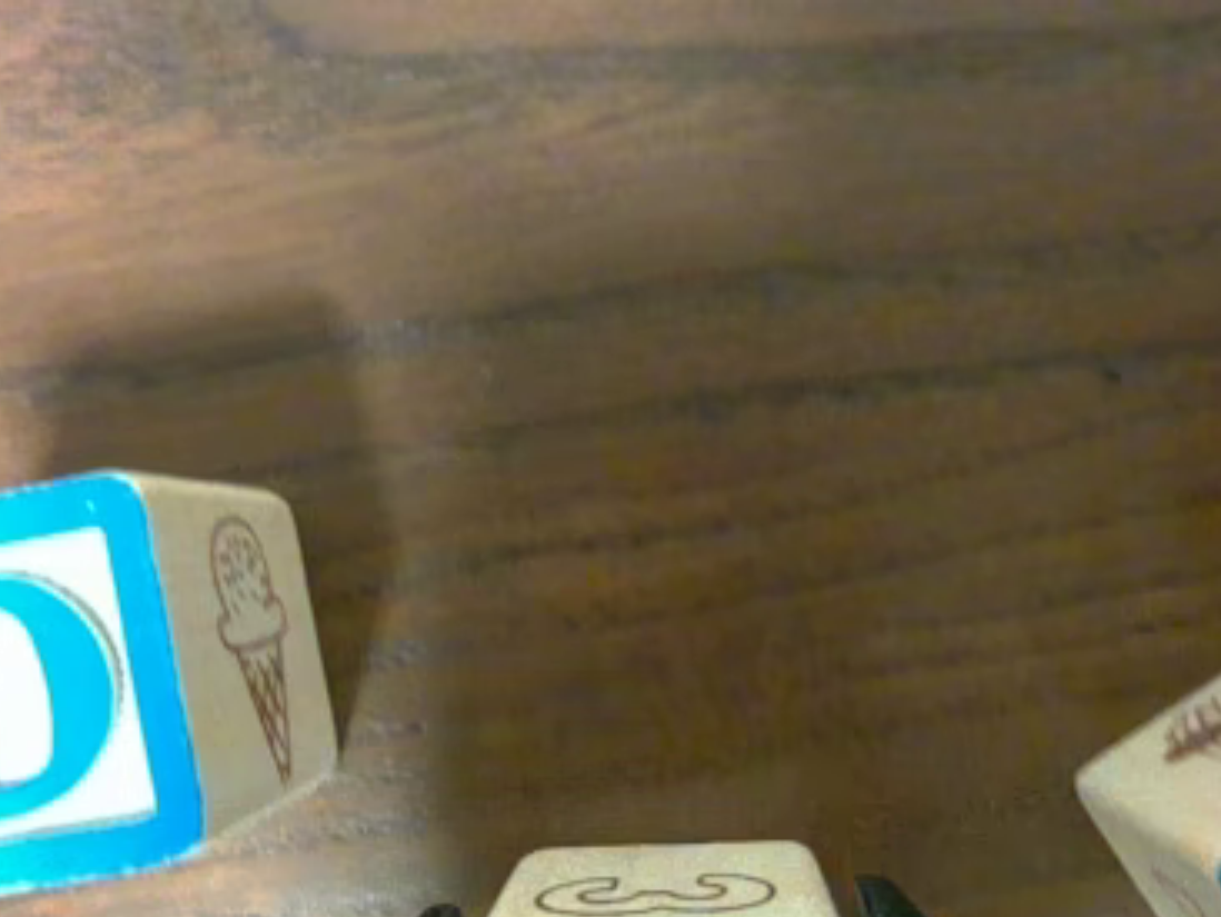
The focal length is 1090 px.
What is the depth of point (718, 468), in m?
0.108
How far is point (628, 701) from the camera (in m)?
0.109
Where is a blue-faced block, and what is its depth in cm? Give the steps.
Pixel: (58, 628)
Edge pixels: (28, 490), (102, 876)
Apparent span = √((102 − 28)² + (876 − 490)²) = 393 px
Physical span ≈ 3.0 cm
Depth = focal length × physical span ÷ apparent span = 1090 × 3.0 ÷ 393 = 8.3 cm
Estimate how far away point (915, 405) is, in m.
0.107
